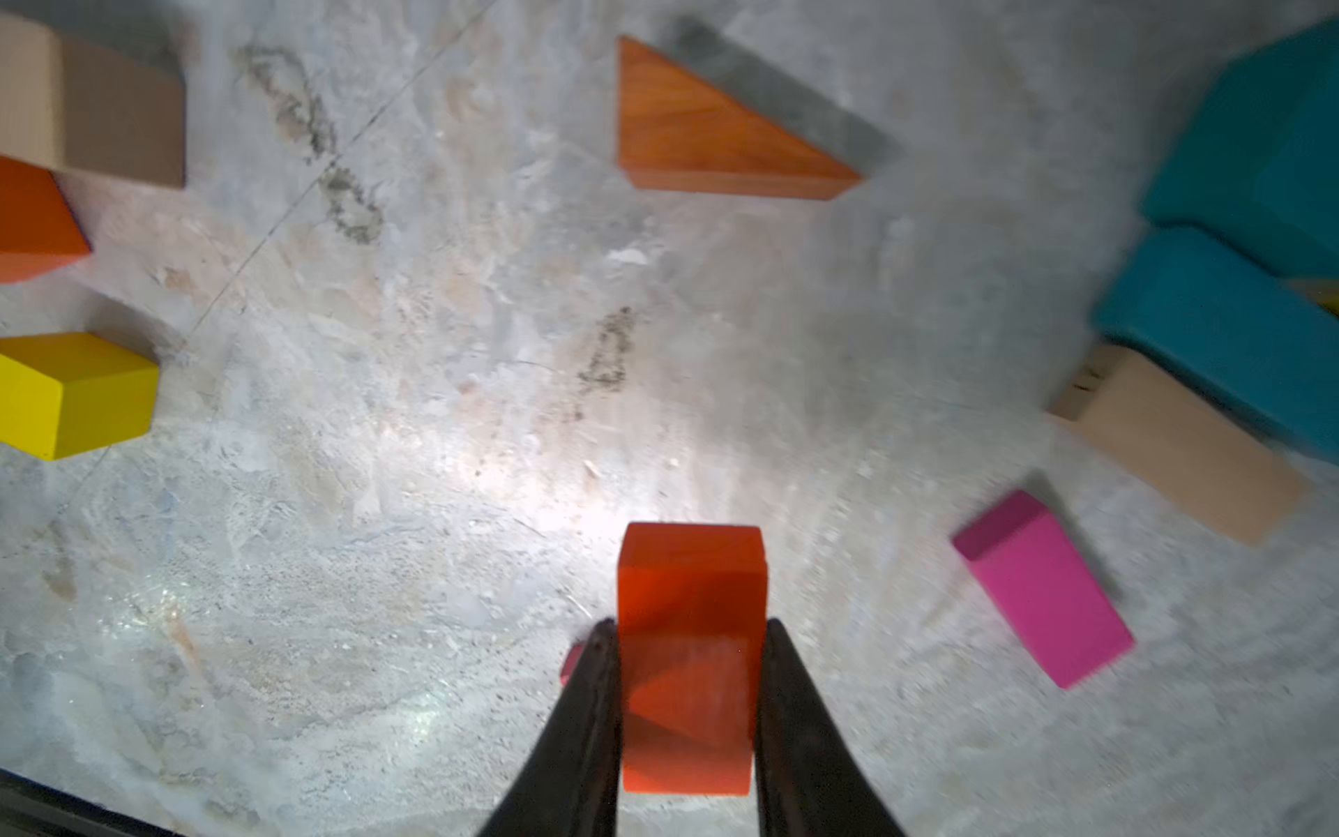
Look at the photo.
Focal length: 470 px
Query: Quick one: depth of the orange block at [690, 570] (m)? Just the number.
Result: 0.078
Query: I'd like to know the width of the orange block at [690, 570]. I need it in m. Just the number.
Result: 0.024
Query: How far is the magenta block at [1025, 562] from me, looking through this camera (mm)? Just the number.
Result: 155
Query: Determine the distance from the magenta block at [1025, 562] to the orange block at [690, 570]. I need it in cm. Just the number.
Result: 13.7
